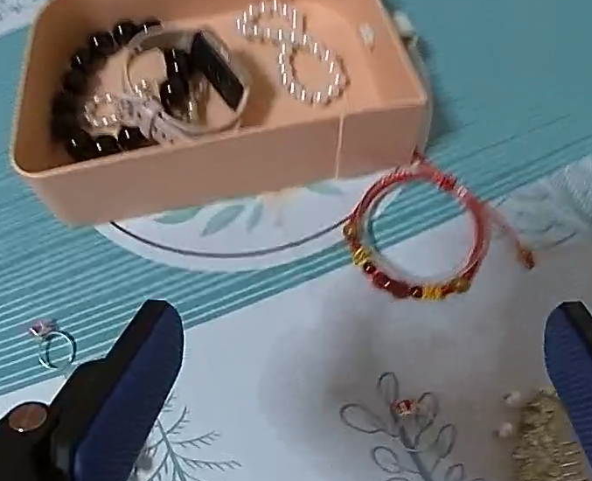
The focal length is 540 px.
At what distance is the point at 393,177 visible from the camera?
24.4 centimetres

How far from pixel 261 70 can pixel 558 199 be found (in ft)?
0.551

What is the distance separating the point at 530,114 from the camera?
0.264 meters

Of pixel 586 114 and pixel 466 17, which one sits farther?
pixel 466 17

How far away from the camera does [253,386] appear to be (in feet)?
0.689

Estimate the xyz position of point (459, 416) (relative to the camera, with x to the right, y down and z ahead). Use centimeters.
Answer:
(6.3, 7.2, 20.1)

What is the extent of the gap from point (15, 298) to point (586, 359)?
0.757 ft

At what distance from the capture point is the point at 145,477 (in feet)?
0.638

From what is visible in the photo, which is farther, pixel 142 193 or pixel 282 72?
pixel 282 72

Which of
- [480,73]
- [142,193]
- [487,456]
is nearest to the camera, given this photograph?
[487,456]

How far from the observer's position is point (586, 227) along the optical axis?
0.233 metres

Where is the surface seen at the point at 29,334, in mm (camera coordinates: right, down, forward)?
(-120, 45, 220)

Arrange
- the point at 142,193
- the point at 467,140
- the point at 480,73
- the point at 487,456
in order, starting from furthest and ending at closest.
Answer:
the point at 480,73, the point at 467,140, the point at 142,193, the point at 487,456

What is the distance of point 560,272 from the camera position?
22.5 cm

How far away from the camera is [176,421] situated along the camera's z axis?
0.204 metres

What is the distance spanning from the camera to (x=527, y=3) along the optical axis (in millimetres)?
304

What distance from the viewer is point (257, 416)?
0.205 m

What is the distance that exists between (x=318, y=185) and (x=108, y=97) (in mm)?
124

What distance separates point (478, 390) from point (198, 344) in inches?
4.53

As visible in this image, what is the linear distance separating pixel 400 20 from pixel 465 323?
152mm

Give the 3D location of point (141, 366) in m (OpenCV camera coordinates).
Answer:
(-0.029, 0.024, 0.096)

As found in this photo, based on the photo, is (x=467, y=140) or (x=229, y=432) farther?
(x=467, y=140)

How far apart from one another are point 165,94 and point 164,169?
57 mm
